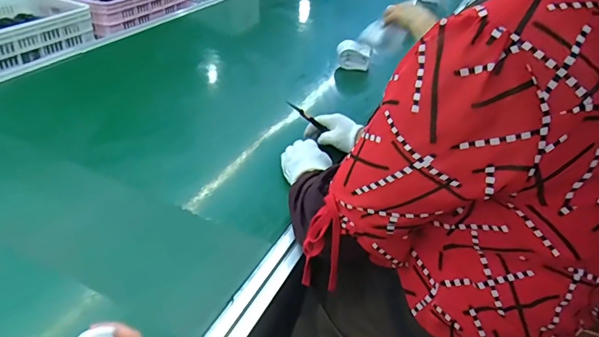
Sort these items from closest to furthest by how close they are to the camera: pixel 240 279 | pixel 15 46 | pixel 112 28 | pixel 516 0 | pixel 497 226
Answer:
pixel 516 0 → pixel 497 226 → pixel 240 279 → pixel 15 46 → pixel 112 28

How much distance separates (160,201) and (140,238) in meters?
0.07

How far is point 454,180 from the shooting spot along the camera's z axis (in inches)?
15.46

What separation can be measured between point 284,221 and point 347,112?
0.71m

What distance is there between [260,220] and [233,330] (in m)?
0.20

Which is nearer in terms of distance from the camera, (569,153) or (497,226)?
(569,153)

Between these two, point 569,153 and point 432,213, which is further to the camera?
point 432,213

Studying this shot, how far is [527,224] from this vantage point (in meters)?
0.41

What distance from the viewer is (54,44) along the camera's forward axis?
1.43 m

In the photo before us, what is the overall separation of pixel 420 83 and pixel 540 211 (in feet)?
0.52

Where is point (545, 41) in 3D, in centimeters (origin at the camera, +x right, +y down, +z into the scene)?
(18.7, -9.6, 34.2)

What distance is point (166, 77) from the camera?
3.882 ft

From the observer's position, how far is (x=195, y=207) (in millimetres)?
740

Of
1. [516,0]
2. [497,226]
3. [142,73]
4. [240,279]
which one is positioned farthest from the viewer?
[142,73]

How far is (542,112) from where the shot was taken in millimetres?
355

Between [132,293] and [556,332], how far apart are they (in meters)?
0.54

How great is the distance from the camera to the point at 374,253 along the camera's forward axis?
49.0cm

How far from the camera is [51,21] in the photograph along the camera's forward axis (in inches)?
56.59

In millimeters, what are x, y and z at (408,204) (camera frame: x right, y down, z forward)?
(105, 34, 432)

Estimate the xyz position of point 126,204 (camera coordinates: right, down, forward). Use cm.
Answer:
(-28.1, 5.8, 73.2)

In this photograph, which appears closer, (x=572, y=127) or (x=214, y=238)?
(x=572, y=127)

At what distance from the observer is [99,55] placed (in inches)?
43.61

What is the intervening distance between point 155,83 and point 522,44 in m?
0.99
